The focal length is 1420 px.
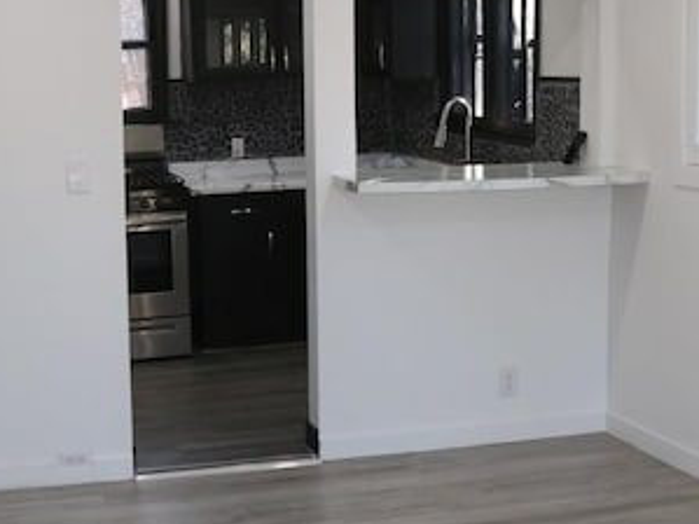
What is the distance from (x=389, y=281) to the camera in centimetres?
578

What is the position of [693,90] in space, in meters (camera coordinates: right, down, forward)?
(1.31, -0.65, 5.34)

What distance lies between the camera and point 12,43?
5271mm

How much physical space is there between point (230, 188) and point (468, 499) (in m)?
2.73

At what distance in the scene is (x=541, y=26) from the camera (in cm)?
647

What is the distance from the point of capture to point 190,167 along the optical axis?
7.89 metres

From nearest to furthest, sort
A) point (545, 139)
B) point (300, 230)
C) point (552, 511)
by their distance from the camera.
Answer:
point (552, 511), point (545, 139), point (300, 230)

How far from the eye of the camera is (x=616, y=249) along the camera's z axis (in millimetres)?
5942

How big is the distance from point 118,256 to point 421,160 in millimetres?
2734

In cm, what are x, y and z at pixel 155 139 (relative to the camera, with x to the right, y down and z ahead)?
(-106, -67, 786)

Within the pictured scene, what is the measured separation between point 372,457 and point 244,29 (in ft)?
9.26

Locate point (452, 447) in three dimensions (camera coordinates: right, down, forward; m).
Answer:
(0.43, 0.77, 5.93)

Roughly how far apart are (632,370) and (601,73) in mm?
1242

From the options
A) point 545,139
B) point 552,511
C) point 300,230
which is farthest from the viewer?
point 300,230

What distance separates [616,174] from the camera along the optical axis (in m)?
5.68

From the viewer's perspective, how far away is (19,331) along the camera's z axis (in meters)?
5.44

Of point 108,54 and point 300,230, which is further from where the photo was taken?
point 300,230

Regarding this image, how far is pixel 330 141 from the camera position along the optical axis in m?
5.63

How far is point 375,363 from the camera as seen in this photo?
5.82 metres

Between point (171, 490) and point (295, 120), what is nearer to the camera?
point (171, 490)

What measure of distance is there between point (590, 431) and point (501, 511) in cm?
108

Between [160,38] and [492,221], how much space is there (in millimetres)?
2709

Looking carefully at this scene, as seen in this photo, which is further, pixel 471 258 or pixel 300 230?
pixel 300 230
